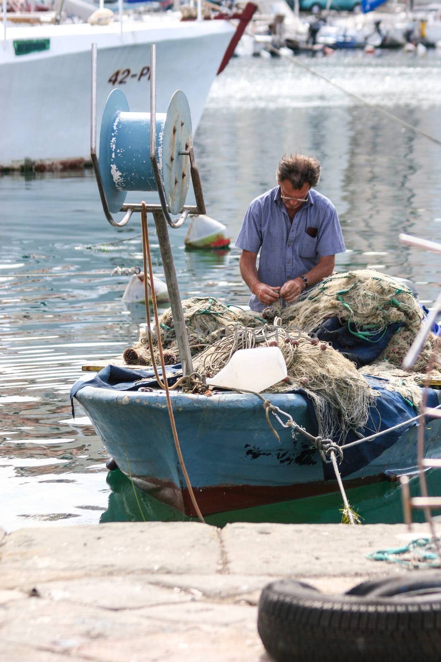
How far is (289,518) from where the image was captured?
10.4 meters

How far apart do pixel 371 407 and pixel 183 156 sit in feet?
5.84

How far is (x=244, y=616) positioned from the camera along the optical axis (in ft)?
20.5

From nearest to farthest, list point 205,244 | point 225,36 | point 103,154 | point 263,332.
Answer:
1. point 103,154
2. point 263,332
3. point 205,244
4. point 225,36

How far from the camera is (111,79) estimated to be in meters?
44.1

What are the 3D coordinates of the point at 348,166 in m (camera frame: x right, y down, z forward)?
(2.78, -3.57, 43.19)

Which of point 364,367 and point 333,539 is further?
point 364,367

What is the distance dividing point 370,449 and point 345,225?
19921mm

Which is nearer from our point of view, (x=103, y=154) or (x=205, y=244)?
(x=103, y=154)

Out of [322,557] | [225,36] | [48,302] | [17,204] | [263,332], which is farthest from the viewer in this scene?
[225,36]

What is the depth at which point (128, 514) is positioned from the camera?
1065 cm

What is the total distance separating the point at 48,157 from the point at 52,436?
107 ft

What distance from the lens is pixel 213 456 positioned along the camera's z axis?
9.86 meters

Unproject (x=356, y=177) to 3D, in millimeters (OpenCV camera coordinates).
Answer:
(2752, -3117, 40312)

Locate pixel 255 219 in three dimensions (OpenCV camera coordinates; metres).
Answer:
(0.22, -0.71, 12.68)

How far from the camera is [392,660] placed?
551cm

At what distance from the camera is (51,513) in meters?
10.5

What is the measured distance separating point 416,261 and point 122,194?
599 inches

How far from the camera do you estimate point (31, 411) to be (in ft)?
44.3

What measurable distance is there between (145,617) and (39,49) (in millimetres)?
35458

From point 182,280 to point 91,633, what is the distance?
56.6 ft

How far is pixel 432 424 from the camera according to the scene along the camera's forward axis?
11250 mm
